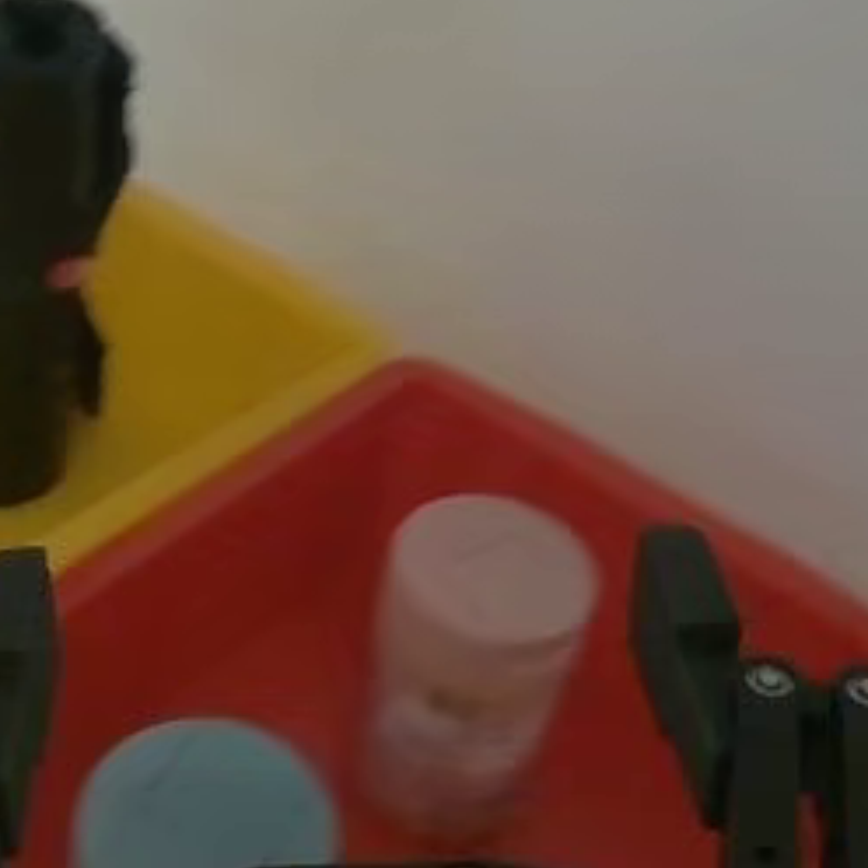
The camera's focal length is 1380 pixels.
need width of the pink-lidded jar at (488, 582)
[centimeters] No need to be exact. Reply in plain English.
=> Side to side, the width of the pink-lidded jar at (488, 582) is about 5 cm.
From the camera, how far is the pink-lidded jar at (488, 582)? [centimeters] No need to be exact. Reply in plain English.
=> From the viewpoint of this photo, the pink-lidded jar at (488, 582) is 33 cm away.
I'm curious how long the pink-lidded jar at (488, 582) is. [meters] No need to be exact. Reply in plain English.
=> In real life, the pink-lidded jar at (488, 582) is about 0.09 m long.
